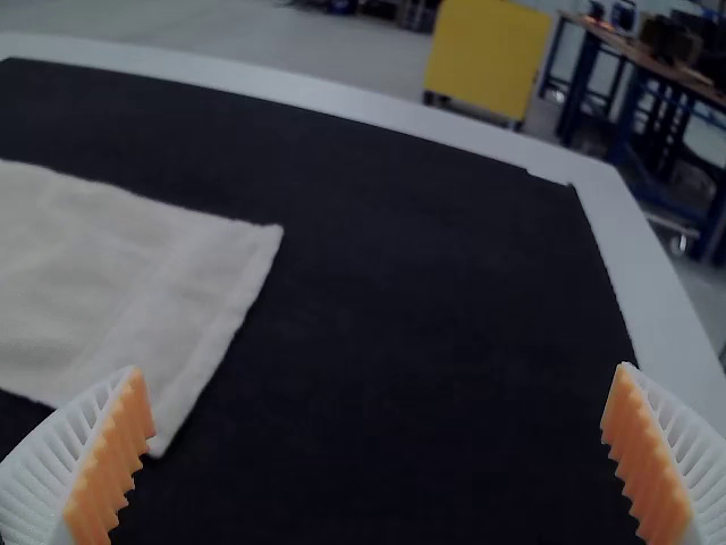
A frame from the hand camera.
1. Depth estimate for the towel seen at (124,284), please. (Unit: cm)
44.0
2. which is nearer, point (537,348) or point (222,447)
point (222,447)
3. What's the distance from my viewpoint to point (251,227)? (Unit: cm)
56.5
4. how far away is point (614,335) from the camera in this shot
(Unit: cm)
56.2
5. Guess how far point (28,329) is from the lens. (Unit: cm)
36.4
